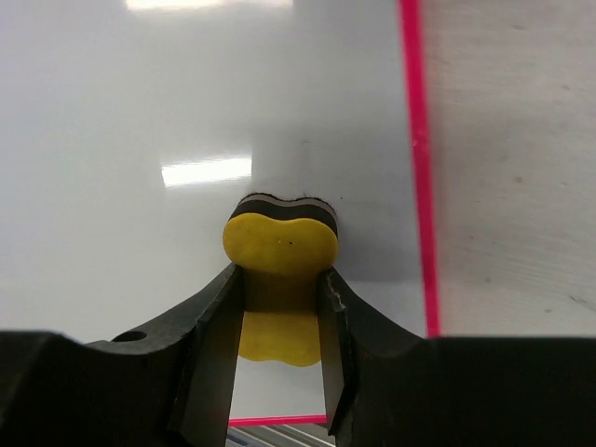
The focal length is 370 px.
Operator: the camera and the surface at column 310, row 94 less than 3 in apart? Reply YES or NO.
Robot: NO.
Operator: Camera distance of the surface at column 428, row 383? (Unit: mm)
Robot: Roughly 36 mm.
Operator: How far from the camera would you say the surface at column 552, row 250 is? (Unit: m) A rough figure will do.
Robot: The camera is 0.12 m from the surface at column 552, row 250.
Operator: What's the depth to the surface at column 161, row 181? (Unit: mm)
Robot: The camera is 180 mm from the surface at column 161, row 181.
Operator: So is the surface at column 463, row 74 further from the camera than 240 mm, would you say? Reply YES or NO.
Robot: NO.
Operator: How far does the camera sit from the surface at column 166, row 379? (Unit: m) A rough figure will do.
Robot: The camera is 0.06 m from the surface at column 166, row 379.
